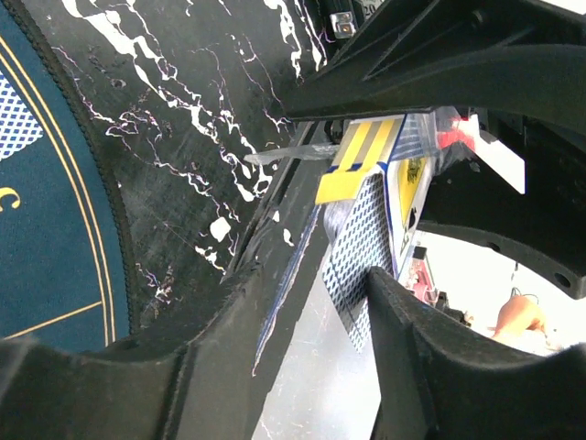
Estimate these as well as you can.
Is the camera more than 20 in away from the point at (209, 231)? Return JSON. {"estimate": false}
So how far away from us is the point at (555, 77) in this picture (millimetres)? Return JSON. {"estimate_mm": 96}
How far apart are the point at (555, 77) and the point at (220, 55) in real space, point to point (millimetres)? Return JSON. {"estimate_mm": 255}
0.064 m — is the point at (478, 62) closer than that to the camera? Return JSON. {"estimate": false}
